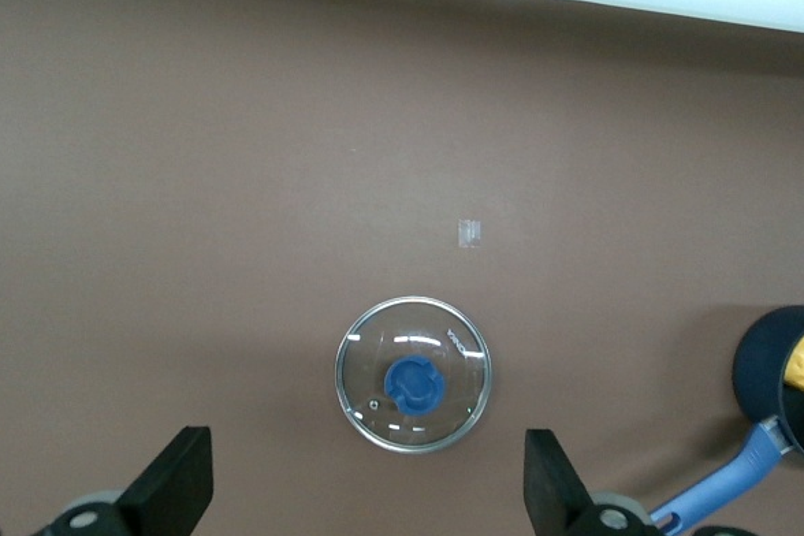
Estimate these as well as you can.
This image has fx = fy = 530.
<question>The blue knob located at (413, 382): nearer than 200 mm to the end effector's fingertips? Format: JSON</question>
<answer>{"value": false}</answer>
